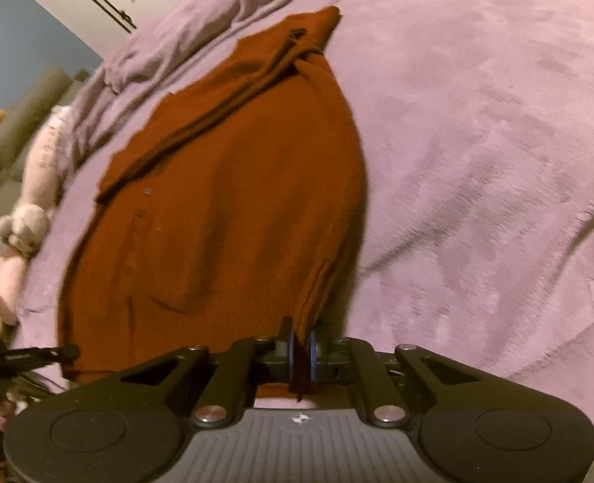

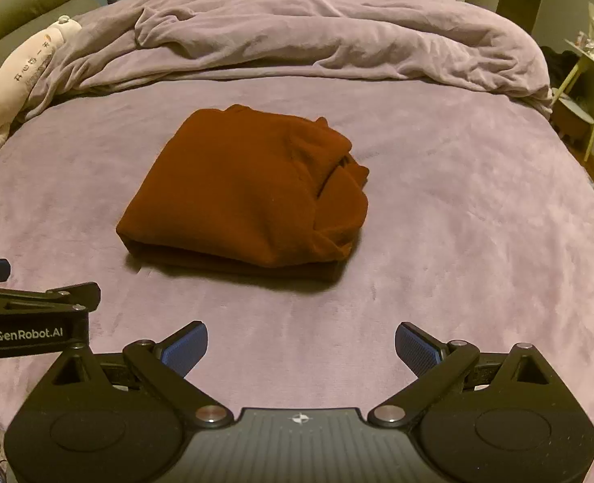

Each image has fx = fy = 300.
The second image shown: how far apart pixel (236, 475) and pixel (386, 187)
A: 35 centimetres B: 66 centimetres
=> A
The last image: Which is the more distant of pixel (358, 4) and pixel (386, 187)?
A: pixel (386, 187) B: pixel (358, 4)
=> B
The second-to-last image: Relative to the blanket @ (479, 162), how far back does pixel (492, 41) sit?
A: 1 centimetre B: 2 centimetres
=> B
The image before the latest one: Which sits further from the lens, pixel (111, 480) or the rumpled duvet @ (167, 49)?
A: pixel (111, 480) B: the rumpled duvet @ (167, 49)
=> B
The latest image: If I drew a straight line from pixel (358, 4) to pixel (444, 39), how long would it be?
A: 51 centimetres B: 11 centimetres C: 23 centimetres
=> C
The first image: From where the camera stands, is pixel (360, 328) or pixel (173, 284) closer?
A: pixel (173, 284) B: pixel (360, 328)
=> B
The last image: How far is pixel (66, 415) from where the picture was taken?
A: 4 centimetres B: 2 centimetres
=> A
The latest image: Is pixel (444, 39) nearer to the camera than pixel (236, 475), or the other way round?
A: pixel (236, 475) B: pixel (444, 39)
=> A
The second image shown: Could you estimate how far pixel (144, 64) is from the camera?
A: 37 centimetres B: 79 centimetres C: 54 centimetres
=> C
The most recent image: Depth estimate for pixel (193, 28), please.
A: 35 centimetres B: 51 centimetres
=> B
